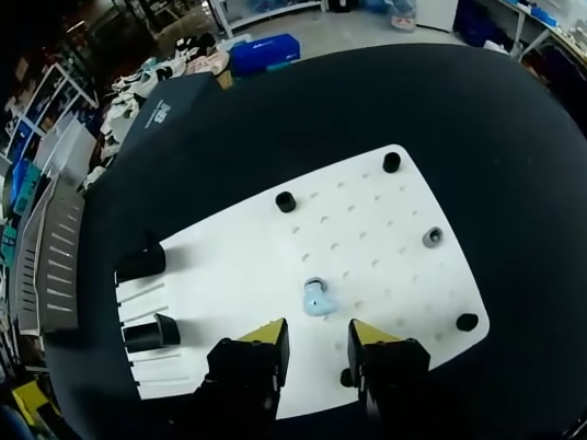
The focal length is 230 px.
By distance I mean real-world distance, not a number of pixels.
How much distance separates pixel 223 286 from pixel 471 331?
173 mm

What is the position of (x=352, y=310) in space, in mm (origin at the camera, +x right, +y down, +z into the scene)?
(35, 55, 129)

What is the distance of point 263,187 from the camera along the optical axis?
7.23 inches

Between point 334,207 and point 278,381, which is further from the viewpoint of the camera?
point 334,207

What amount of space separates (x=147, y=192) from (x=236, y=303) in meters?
0.173

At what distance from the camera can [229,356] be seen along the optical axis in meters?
0.076

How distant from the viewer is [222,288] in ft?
0.505

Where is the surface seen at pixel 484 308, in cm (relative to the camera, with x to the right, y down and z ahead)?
(12.6, 5.8, 10.6)

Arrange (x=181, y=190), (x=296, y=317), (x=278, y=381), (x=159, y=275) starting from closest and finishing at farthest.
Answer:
(x=278, y=381)
(x=296, y=317)
(x=159, y=275)
(x=181, y=190)

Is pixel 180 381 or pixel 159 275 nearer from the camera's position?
pixel 180 381

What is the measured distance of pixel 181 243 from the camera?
6.92 inches

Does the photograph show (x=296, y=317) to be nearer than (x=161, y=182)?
Yes

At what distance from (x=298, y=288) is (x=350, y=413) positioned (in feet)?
0.313

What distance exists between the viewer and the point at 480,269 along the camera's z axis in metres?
0.120

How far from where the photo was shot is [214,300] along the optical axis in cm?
15.2

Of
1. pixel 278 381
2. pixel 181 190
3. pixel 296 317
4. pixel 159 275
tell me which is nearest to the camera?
pixel 278 381

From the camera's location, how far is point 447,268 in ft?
0.400

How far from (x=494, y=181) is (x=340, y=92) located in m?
0.170

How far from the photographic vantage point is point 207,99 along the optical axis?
0.261 metres

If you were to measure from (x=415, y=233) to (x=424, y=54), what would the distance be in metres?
0.268

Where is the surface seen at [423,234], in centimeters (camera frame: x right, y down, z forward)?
(8.5, 0.9, 13.4)

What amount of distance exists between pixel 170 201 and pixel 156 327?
12.2 cm

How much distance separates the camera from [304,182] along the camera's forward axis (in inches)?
6.58
